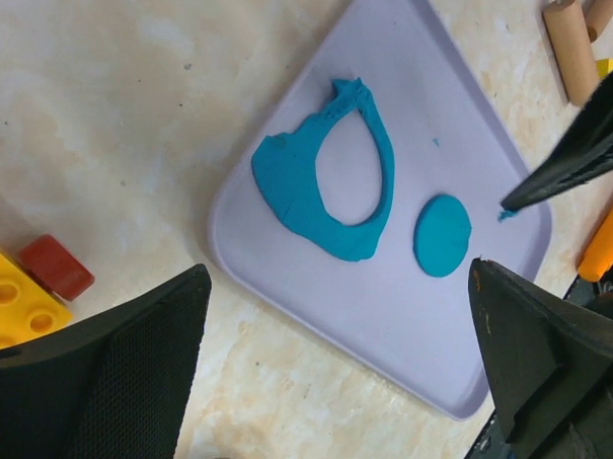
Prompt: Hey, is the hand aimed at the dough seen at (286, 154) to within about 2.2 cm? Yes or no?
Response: no

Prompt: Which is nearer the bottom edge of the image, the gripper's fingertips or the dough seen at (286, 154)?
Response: the gripper's fingertips

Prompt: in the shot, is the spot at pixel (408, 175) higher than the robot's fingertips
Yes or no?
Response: yes

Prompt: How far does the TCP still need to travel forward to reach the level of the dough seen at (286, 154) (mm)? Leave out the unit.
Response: 103

